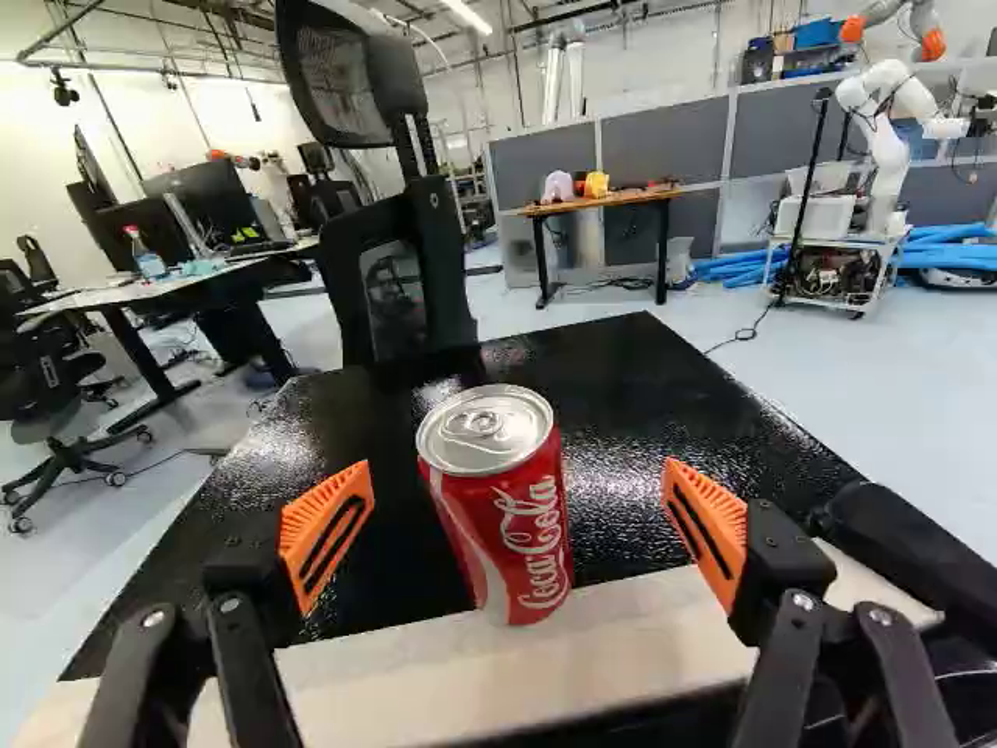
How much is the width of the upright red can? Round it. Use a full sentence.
A grasp on the upright red can requires a jaw opening of about 0.05 meters.

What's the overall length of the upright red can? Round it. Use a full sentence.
In real life, the upright red can is about 0.12 meters long.

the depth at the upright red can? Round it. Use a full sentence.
The camera depth at the upright red can is 0.14 meters.

